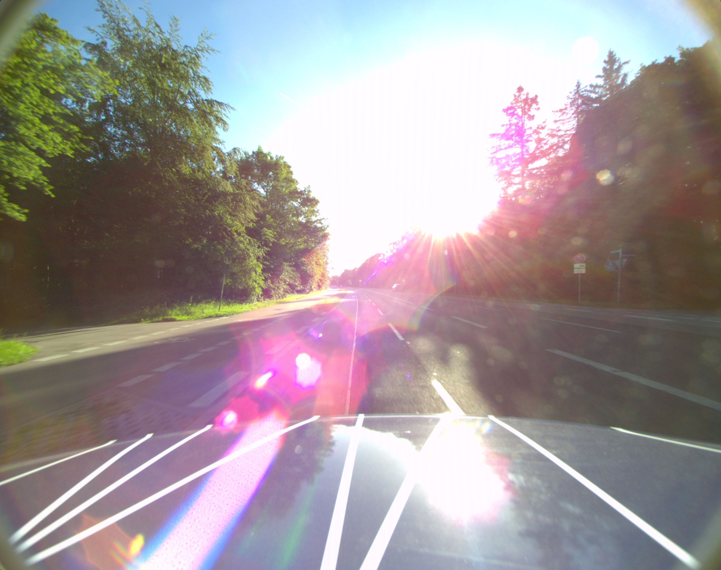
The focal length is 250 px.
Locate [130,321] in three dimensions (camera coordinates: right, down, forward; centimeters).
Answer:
(-1096, 160, 1200)

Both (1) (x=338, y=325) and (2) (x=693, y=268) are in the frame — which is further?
(2) (x=693, y=268)

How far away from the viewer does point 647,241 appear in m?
15.1

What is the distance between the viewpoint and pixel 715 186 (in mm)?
16663

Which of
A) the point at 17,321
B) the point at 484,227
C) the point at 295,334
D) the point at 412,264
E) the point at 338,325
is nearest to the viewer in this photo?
the point at 295,334

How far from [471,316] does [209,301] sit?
15.8 metres

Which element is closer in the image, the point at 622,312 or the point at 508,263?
the point at 622,312

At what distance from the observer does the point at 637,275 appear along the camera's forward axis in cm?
1670

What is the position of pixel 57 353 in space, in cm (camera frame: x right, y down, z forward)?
(-796, 172, 662)

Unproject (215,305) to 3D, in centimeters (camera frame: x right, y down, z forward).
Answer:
(-934, 111, 1617)

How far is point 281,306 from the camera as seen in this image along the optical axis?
66.1ft

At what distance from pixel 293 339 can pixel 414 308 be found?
10.2m

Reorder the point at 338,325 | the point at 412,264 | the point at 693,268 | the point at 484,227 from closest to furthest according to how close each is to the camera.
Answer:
the point at 338,325
the point at 693,268
the point at 484,227
the point at 412,264

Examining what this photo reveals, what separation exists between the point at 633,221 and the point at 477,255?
55.1 feet

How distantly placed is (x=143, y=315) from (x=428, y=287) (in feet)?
158

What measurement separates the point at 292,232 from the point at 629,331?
3414cm

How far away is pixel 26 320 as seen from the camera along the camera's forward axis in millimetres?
12770

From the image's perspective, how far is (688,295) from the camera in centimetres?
1654

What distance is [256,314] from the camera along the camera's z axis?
14818 millimetres

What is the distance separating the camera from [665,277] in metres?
16.4

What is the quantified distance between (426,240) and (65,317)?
5324cm

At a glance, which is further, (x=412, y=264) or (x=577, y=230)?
(x=412, y=264)

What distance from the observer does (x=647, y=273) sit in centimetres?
1668
